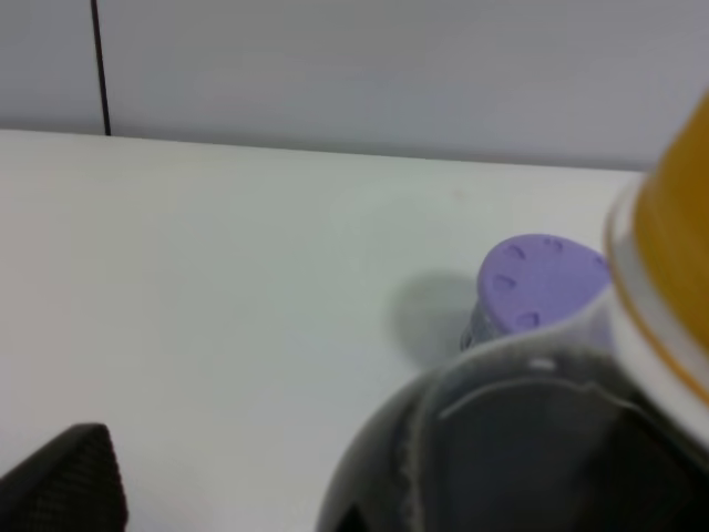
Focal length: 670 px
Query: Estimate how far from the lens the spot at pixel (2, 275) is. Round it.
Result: It's roughly 27cm from the lens.
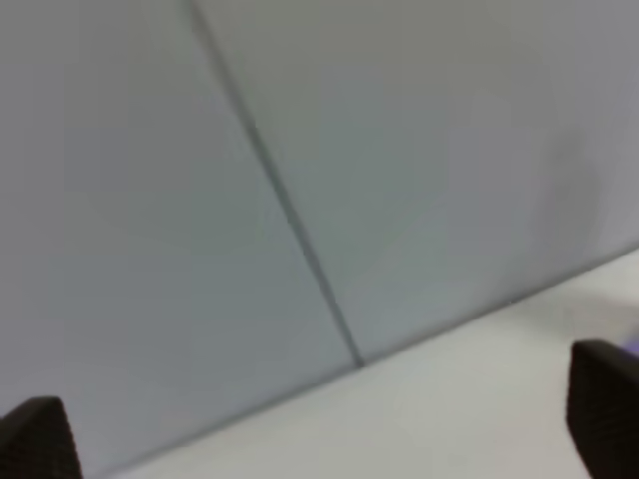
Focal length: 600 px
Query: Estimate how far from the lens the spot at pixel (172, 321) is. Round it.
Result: It's roughly 59cm from the lens.
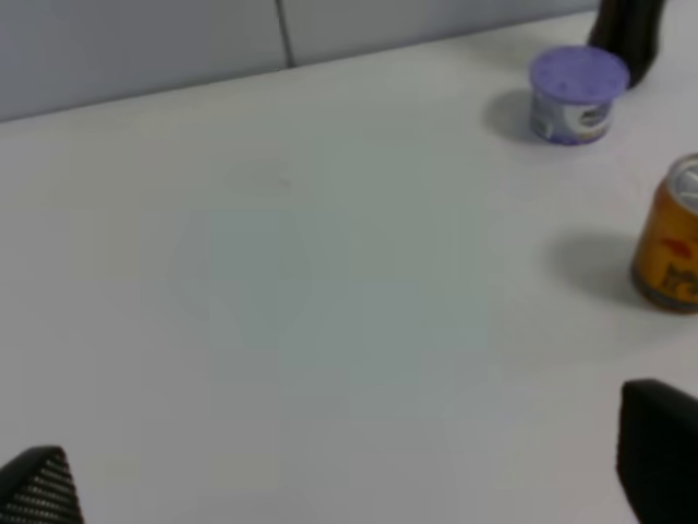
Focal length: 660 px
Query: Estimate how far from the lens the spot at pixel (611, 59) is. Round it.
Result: It's roughly 54cm from the lens.
